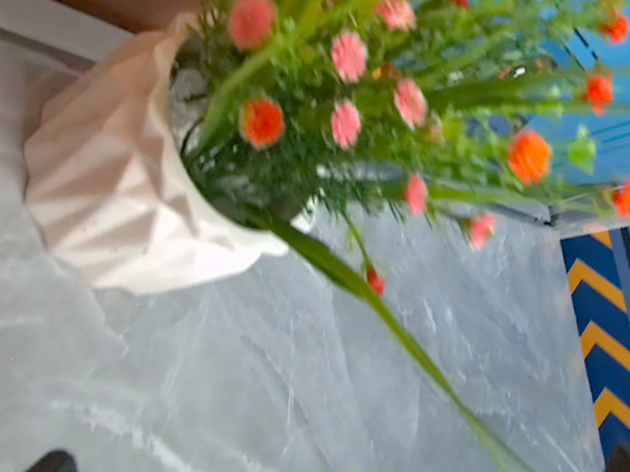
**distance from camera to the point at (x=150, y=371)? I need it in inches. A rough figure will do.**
It's roughly 9 in from the lens.

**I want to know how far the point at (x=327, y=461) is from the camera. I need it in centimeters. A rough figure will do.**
It's 31 cm away.

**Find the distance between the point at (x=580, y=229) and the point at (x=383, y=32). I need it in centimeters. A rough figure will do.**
Best guess: 74 cm.

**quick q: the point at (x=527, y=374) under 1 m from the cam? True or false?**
True.

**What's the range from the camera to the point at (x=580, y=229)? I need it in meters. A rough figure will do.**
Approximately 0.77 m.

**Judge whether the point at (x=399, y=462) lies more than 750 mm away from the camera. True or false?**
False.

